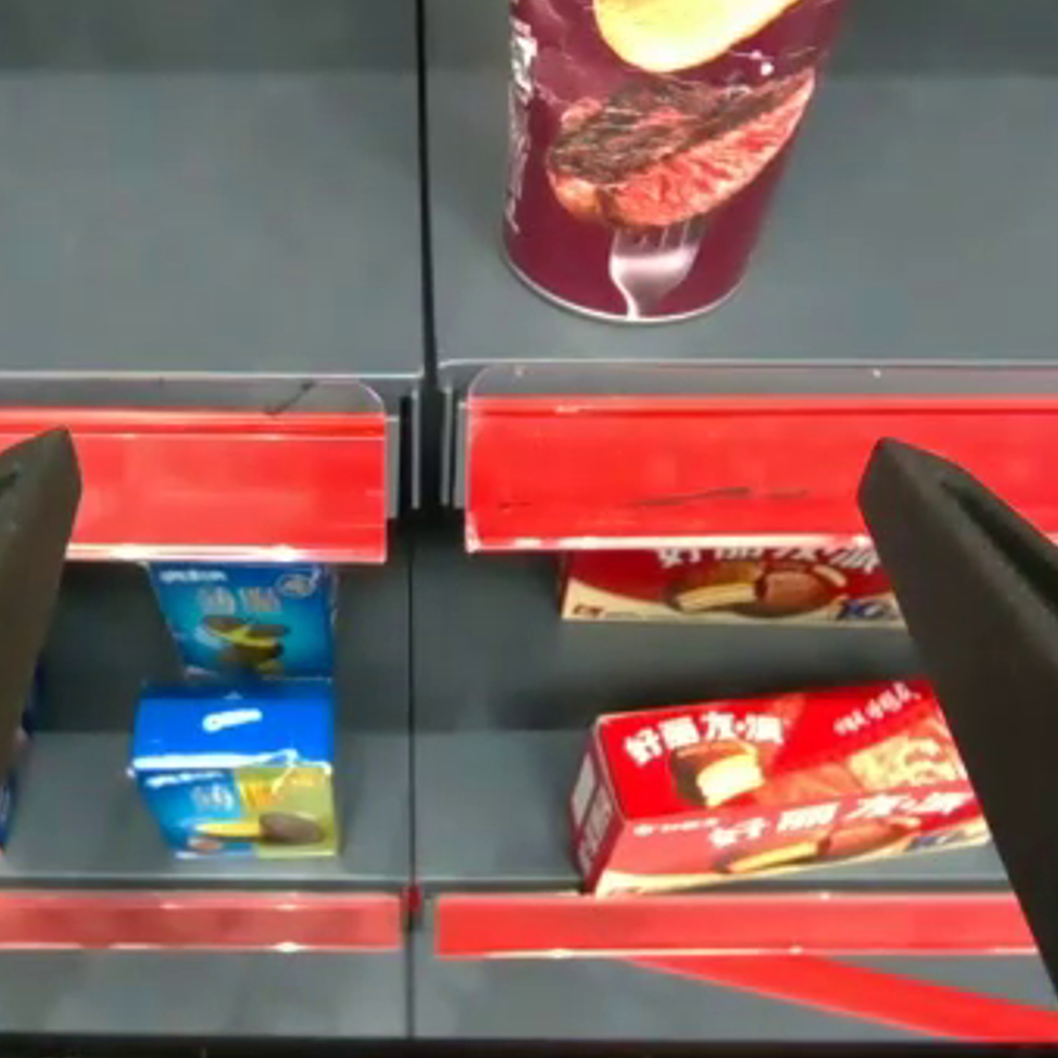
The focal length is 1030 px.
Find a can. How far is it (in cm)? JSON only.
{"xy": [675, 29], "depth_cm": 19.4}
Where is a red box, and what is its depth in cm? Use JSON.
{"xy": [731, 791], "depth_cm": 47.4}
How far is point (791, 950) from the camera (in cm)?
56.1
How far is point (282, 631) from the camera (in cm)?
56.9
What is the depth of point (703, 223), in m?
0.229
